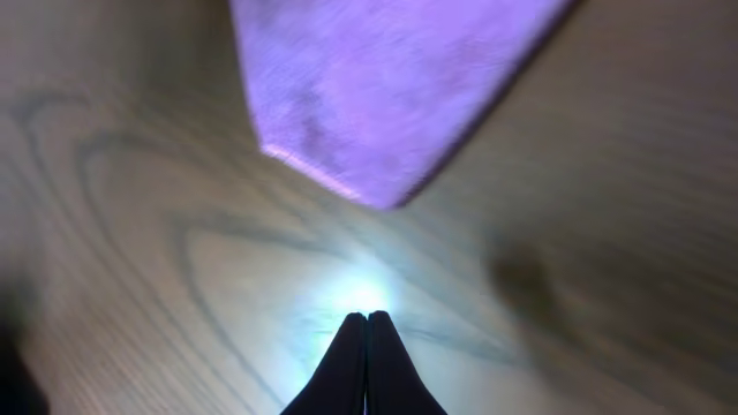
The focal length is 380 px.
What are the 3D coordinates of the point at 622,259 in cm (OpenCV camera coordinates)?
(8.2, 1.7, 11.8)

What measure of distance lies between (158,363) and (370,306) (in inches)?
5.26

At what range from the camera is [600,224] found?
0.122m

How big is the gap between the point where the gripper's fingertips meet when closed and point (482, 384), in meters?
0.063

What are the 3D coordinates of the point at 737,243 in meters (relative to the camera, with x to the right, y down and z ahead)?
(0.107, 0.011, 0.107)

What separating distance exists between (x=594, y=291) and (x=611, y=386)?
30mm

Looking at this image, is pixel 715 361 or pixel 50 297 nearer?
pixel 715 361

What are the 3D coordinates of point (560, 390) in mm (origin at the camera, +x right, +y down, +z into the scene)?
(64, 61, 122)

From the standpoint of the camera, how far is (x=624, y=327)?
4.57 inches

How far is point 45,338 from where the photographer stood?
25.1cm

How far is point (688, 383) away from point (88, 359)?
0.971ft

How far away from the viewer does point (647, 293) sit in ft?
0.376

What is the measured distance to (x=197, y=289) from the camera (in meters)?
0.195

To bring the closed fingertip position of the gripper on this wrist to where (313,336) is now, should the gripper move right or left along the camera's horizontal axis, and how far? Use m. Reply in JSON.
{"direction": "left", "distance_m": 0.023}

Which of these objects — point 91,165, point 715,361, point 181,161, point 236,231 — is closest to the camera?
point 715,361

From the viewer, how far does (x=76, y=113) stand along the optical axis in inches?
10.22

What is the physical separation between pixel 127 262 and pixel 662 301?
0.257 metres

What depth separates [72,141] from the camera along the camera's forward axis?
25.9cm

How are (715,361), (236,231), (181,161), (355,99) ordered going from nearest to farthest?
(715,361) < (355,99) < (236,231) < (181,161)

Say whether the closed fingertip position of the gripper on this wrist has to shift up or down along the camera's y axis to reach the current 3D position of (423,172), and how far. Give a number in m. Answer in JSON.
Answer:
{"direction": "up", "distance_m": 0.048}

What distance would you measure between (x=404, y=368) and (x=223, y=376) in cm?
15.1

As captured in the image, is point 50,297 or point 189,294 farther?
point 50,297

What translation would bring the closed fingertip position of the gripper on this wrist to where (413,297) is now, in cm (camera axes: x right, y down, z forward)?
(1.9, 0.1, 5.1)

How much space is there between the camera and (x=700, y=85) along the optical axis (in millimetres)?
114

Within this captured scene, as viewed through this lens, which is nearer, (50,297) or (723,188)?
(723,188)

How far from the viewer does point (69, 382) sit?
236 mm

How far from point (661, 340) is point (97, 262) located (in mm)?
286
